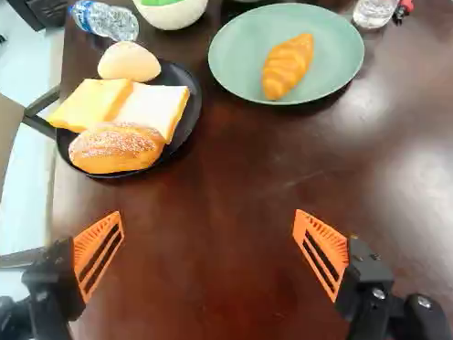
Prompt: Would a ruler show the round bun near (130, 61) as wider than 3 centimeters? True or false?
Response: True.

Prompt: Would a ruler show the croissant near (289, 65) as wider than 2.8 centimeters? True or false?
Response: True.

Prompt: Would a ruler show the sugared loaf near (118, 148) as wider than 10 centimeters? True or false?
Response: False.

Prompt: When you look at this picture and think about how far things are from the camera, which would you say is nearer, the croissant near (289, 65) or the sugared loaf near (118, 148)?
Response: sugared loaf

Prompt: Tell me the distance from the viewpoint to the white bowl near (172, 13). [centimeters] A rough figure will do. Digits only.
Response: 42

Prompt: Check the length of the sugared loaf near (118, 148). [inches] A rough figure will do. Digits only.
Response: 5

